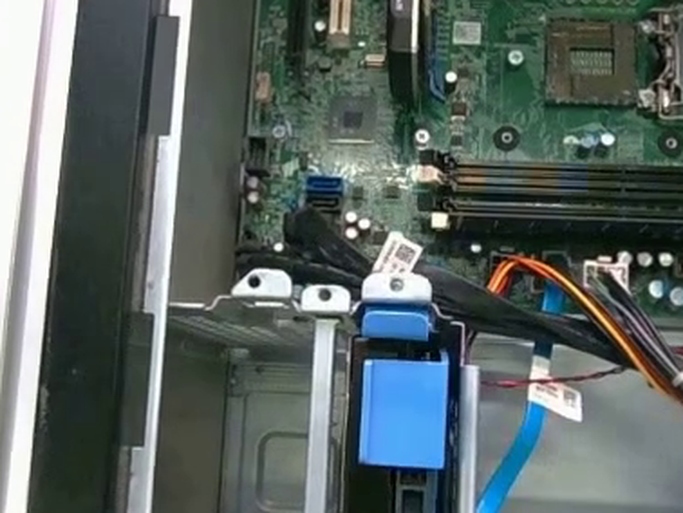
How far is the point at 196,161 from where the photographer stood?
0.869 feet

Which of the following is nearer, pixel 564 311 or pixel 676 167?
pixel 564 311

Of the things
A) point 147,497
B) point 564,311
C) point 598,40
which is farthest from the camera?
point 598,40

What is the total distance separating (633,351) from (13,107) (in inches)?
12.62

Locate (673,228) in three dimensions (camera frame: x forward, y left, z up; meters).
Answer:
(0.291, -0.137, 0.012)

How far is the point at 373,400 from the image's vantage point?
0.175 m

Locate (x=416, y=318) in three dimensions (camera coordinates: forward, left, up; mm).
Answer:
(175, -18, -15)

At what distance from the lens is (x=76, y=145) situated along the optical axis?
6.99 inches

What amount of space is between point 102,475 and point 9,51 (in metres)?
0.297

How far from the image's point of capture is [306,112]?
34.2 centimetres

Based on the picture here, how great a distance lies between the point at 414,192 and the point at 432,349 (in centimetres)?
15.5

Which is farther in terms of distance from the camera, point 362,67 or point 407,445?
point 362,67

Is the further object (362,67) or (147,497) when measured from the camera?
(362,67)

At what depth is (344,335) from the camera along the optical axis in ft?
0.616

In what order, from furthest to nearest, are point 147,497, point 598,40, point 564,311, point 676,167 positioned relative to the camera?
point 598,40, point 676,167, point 564,311, point 147,497

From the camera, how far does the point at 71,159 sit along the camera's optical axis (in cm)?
17.7

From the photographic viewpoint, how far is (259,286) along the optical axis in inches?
7.18

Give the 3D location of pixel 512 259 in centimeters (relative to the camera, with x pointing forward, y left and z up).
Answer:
(29.0, -7.0, -0.1)

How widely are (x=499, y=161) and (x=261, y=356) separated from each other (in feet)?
0.459

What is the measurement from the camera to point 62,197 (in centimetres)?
17.6

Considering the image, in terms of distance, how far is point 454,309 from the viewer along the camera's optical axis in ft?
0.842

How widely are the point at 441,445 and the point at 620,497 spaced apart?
183 mm

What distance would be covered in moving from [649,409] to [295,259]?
17.8 centimetres
